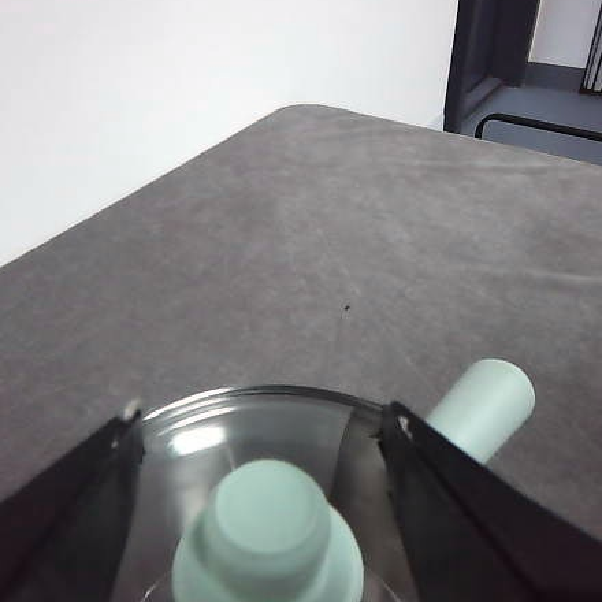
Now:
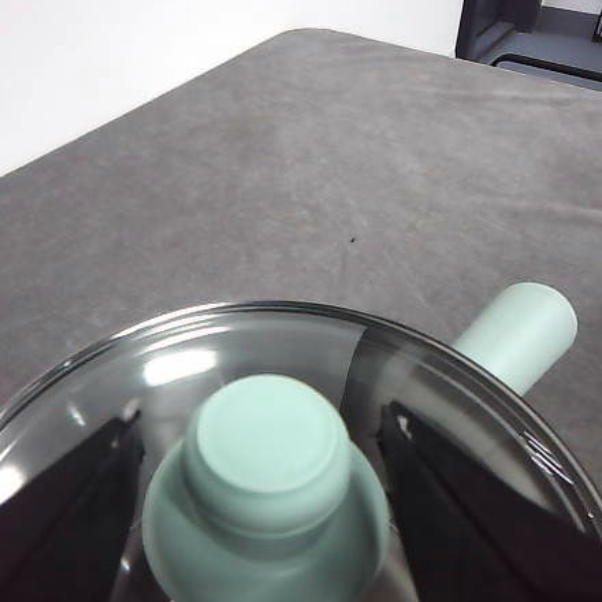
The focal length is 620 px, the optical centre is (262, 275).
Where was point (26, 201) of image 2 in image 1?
[47, 277]
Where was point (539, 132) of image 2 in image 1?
[517, 200]
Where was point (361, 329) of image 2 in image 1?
[349, 409]
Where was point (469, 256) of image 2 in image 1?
[454, 321]
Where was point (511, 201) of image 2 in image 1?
[491, 268]
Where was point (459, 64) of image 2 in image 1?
[443, 137]
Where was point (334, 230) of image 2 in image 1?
[329, 299]
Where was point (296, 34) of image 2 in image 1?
[292, 111]
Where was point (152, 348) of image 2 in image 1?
[172, 429]
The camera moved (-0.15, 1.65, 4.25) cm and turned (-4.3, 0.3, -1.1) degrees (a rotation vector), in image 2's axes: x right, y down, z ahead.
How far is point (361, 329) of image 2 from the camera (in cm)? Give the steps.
Match in image 1: (349, 409)
Lens distortion: small
Corrected for the turn = (349, 409) rotated by (4.3, -0.3, 1.1) degrees = (342, 362)
Disparity in y = 362 - 329 = 33 px
Pixels from centre = 362 - 275 = 87 px
Depth = (focal length * move down - pixels from centre * move ahead) / disparity = (620 * 1.65 - 87 * 4.25) / 33 = (1023 - 369.75) / 33 = 653.25 / 33 = 19.8 cm
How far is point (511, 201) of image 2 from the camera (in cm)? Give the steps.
Match in image 1: (491, 268)
Lens distortion: small
Corrected for the turn = (491, 268) rotated by (4.3, -0.3, 1.1) degrees = (489, 226)
Disparity in y = 226 - 201 = 25 px
Pixels from centre = 226 - 275 = -49 px
Depth = (focal length * move down - pixels from centre * move ahead) / disparity = (620 * 1.65 - (-49) * 4.25) / 25 = (1023 - (-208.25)) / 25 = 1231.25 / 25 = 49.2 cm
